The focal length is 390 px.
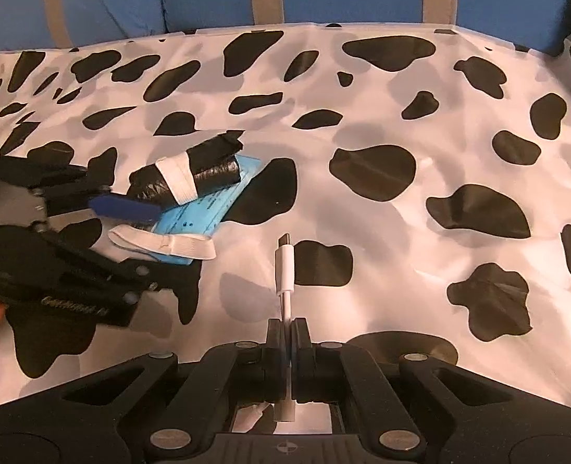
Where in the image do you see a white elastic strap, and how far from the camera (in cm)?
[167, 245], 28.8 cm

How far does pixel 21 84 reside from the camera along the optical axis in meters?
0.56

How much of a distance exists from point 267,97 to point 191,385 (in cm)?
39.4

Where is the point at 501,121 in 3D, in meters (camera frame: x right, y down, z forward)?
(0.202, -0.104, 0.315)

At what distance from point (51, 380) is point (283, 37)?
0.46 metres

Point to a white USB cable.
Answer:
[284, 268]

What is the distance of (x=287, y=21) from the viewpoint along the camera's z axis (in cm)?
46.7

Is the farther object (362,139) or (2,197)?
(362,139)

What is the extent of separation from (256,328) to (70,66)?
0.59 meters

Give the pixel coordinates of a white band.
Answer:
(183, 177)

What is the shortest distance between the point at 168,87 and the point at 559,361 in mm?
498

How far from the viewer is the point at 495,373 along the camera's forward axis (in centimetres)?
19.5

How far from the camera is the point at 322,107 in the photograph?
39.1 centimetres

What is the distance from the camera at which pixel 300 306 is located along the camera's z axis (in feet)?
0.81

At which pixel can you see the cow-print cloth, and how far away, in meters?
(396, 107), 0.354 meters

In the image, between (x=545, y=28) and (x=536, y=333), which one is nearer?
(x=536, y=333)

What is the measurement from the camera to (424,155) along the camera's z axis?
12.42 inches

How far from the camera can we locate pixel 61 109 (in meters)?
0.45

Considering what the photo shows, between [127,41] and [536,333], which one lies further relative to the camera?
[127,41]

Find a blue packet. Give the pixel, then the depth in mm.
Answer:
(209, 206), 312 mm

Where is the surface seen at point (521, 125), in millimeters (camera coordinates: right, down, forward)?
(230, -104, 321)

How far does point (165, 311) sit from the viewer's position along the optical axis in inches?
10.53
